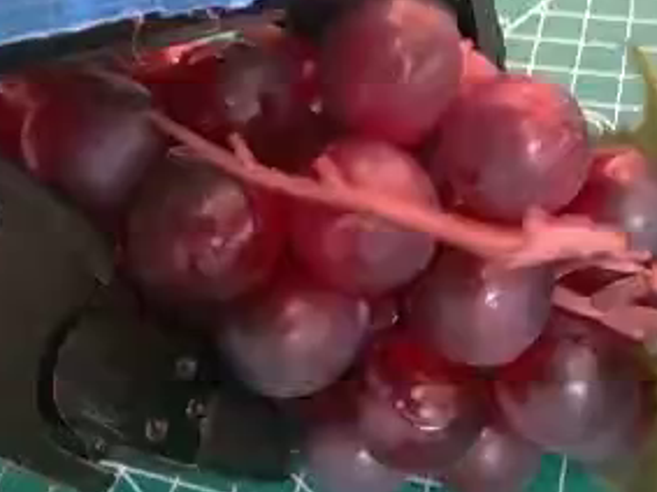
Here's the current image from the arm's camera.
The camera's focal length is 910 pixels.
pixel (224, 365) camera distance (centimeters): 11.0
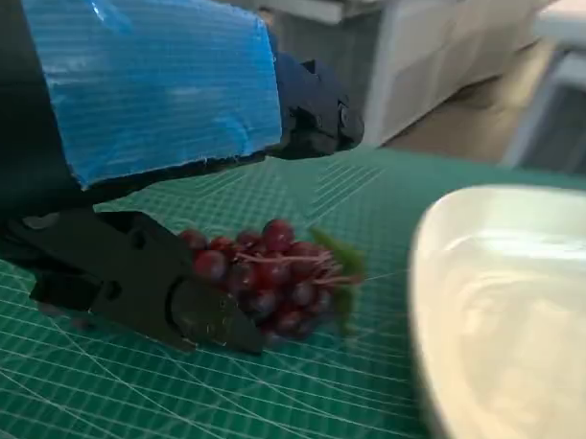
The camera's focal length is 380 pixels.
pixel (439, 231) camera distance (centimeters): 25.9
